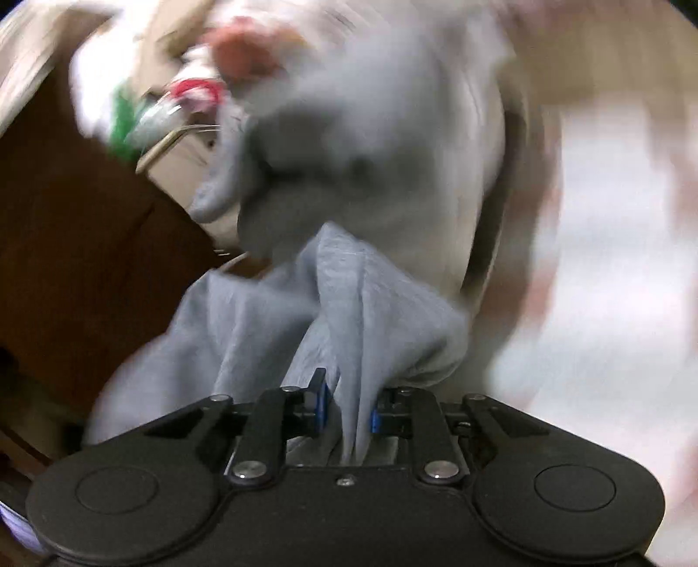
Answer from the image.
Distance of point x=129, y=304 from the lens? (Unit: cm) 42.2
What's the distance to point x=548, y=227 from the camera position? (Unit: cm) 30.7
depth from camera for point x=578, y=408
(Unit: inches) 7.3
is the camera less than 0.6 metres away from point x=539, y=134 yes
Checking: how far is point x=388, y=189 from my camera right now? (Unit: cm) 21.5
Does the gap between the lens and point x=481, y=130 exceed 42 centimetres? no
